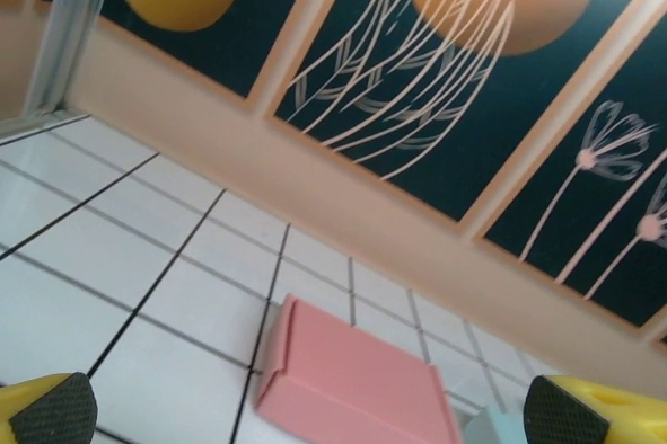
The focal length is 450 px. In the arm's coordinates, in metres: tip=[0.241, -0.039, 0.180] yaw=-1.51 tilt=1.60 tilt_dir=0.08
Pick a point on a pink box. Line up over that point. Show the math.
Pink box: pixel (340, 388)
Going straight down, the gripper lands: below the picture
Error right in the picture ≈ 0.101 m
Error up in the picture ≈ 0.173 m
Picture right, in the arm's axes = (cos(yaw), sin(yaw)) = (cos(-1.51), sin(-1.51)) = (0.061, -0.998)
Picture up, in the arm's axes = (-sin(yaw), cos(yaw)) = (0.998, 0.061)
Move = error right × picture right + error up × picture up = 0.101 × (0.061, -0.998) + 0.173 × (0.998, 0.061) = (0.179, -0.090) m
Target = tip + move = (0.241, -0.039) + (0.179, -0.090) = (0.420, -0.129) m
Length of the move = √(0.179² + (-0.090)²) = 0.200 m
Lined up already (within 0.02 m)? 0.200 ≥ 0.02, so no
